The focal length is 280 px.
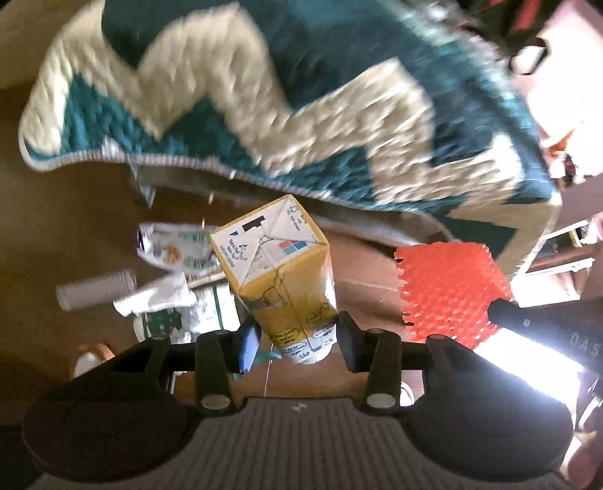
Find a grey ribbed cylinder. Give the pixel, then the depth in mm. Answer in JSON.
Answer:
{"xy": [94, 290], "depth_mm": 393}

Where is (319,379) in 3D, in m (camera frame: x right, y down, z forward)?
(0.041, 0.251, 0.509)

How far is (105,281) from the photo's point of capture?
406 millimetres

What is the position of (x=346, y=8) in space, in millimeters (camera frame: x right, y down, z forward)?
(49, -242, 203)

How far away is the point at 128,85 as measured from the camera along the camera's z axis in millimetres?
188

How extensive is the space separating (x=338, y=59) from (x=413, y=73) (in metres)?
0.08

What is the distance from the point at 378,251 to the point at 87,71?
23.23 inches

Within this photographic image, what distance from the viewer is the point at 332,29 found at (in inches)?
7.57

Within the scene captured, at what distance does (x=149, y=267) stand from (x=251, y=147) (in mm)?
333

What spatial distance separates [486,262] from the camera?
0.637 ft

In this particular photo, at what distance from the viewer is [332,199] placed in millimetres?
357

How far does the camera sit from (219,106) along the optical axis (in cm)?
21.2

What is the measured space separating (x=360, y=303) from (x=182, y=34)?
20.94 inches

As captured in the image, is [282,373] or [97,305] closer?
[97,305]

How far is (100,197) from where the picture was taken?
46.2 cm

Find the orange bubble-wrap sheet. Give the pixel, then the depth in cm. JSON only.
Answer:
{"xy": [448, 290], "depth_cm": 18.7}

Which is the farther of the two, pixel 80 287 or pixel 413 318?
pixel 80 287

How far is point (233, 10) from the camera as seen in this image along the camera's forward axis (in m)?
0.17

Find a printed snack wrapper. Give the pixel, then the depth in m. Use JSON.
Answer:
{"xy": [176, 248], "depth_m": 0.459}

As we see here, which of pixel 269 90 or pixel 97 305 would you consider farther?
pixel 97 305
